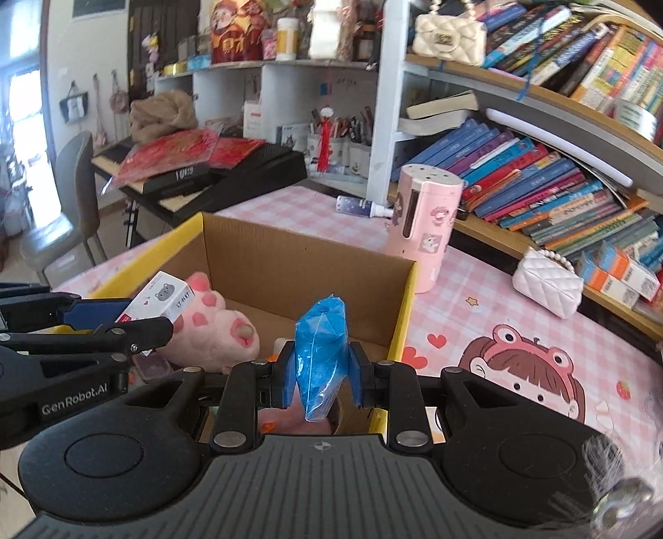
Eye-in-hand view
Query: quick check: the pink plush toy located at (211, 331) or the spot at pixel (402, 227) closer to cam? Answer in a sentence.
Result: That would be the pink plush toy located at (211, 331).
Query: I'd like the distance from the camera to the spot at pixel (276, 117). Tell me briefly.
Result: 825 mm from the camera.
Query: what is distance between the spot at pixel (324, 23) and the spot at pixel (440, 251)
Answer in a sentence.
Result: I'd say 466 mm.
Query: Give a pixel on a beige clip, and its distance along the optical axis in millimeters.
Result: I can't see the beige clip here.
